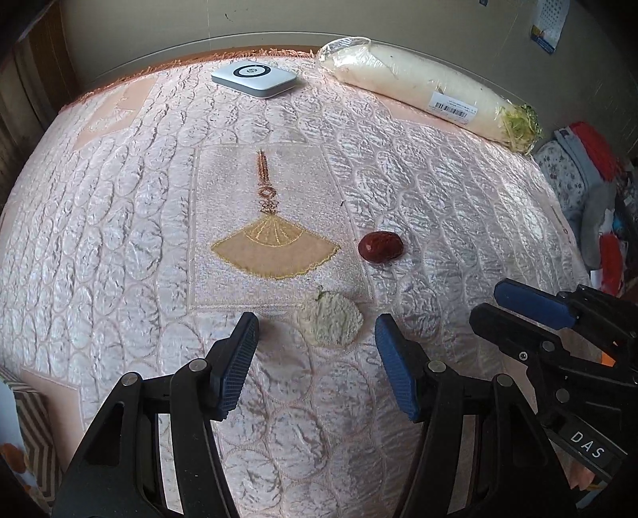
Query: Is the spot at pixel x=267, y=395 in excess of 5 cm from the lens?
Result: Yes.
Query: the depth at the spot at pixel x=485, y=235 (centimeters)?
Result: 17.6 cm.
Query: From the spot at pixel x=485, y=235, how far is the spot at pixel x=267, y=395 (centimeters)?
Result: 20.5 cm.
